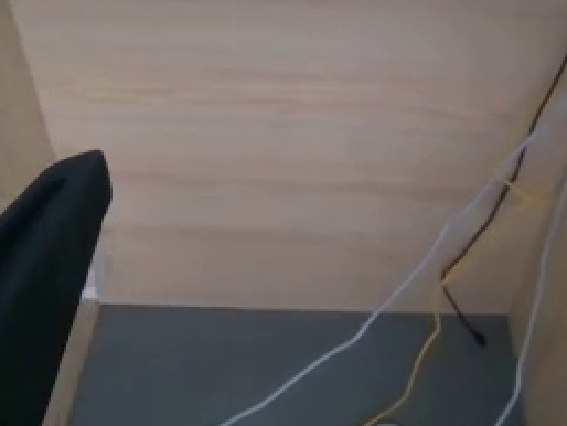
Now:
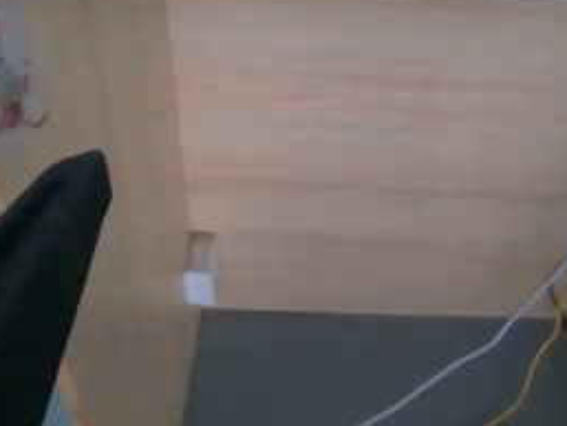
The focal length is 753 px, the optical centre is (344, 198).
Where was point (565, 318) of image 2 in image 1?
[460, 314]
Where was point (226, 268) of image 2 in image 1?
[113, 264]
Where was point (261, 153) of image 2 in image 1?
[127, 147]
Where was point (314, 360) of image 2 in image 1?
[205, 355]
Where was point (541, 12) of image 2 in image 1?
[379, 2]
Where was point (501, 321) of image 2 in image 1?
[399, 316]
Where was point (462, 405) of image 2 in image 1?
[350, 399]
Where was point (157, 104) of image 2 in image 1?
out of view
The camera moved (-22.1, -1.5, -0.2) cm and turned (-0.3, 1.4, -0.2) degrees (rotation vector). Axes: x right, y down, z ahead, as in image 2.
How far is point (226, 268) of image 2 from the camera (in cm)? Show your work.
Match in image 1: (113, 264)
Lens distortion: small
With the camera's turn undone = (113, 264) rotated by (0.3, -1.4, 0.2) degrees = (93, 260)
Disparity in x = 93 − 226 = -133 px
Pixels from centre = 93 − 344 = -251 px
Depth = (focal length × move right − pixels from centre × move ahead) ÷ disparity = (753 × (-22.1) − (-251) × (-0.2)) ÷ (-133) = (-16641.3 − 50.2) ÷ (-133) = -16691.5 ÷ (-133) = 125.5 cm
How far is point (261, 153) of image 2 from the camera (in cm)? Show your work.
Match in image 1: (127, 147)
Lens distortion: small
With the camera's turn undone = (127, 147) rotated by (0.3, -1.4, 0.2) degrees = (107, 142)
Disparity in x = 107 − 261 = -154 px
Pixels from centre = 107 − 344 = -237 px
Depth = (focal length × move right − pixels from centre × move ahead) ÷ disparity = (753 × (-22.1) − (-237) × (-0.2)) ÷ (-154) = (-16641.3 − 47.4) ÷ (-154) = -16688.7 ÷ (-154) = 108.4 cm
